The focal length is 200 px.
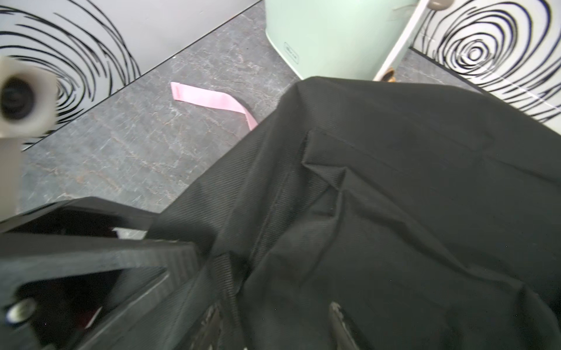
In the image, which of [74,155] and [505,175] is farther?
[74,155]

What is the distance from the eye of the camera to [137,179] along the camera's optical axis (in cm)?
28.4

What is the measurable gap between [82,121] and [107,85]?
8.5 centimetres

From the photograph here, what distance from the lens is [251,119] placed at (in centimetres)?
31.3

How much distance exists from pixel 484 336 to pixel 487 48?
423mm

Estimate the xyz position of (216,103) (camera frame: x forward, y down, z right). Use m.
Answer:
(0.325, -0.112, -0.098)

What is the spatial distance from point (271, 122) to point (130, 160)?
26.5 cm

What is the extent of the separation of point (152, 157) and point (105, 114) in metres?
0.121

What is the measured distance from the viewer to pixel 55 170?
29.0 centimetres

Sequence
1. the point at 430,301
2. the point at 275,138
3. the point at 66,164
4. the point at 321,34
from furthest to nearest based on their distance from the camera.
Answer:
the point at 66,164
the point at 321,34
the point at 430,301
the point at 275,138

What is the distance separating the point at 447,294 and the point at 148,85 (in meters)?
0.480

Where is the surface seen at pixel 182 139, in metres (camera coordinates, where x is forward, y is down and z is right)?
(0.304, -0.053, -0.146)

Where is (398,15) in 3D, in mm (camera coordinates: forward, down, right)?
(185, -142, 117)

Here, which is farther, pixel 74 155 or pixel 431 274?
pixel 74 155

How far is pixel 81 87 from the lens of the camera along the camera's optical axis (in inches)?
13.45

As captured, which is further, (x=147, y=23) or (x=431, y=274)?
(x=147, y=23)

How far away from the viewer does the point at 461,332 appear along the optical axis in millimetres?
168

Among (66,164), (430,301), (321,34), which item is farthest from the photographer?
(66,164)

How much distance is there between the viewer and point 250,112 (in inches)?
12.60

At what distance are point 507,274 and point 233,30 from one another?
0.506 metres

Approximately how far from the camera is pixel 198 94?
333 millimetres

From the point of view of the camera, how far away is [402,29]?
19.5 cm

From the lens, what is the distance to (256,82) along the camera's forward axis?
1.118 ft
